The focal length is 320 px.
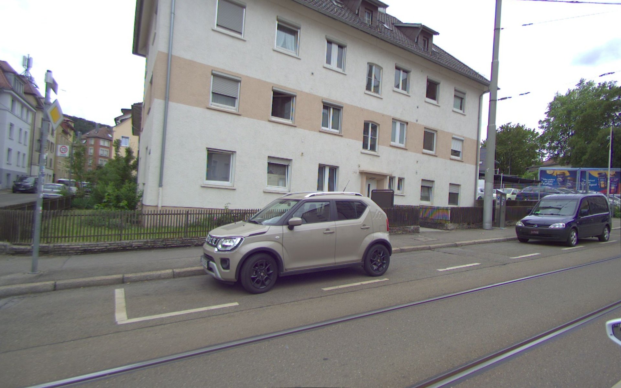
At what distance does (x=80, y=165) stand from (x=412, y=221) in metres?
17.2

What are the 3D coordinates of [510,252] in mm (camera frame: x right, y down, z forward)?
(5385, 1475, 8668)

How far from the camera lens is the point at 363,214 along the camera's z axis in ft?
20.3

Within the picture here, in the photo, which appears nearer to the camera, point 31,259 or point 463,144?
point 31,259

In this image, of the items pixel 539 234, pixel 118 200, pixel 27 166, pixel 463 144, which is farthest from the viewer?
pixel 27 166

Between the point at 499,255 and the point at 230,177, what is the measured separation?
31.4 ft

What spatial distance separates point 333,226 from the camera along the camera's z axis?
18.8 feet

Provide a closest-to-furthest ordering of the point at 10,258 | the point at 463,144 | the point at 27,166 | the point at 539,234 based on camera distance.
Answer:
the point at 10,258 < the point at 539,234 < the point at 463,144 < the point at 27,166

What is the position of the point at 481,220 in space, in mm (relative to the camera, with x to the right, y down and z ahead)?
(7615, 1060, 14383)

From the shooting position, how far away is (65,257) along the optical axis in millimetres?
6541

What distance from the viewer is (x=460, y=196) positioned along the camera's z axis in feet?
67.0

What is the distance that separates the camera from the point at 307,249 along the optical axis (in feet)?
17.7

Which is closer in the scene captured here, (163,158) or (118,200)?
(163,158)

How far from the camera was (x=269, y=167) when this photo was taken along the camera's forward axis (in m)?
13.9

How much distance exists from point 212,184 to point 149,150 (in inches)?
96.0

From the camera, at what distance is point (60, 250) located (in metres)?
6.78

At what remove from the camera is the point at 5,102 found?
3778cm

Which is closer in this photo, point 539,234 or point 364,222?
point 364,222

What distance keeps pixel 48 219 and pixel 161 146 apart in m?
5.01

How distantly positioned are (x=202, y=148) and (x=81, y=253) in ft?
19.7

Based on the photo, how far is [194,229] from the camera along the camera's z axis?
368 inches

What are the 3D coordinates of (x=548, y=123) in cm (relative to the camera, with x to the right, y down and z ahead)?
(4472, -1325, 6056)

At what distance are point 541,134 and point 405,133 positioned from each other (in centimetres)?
5765
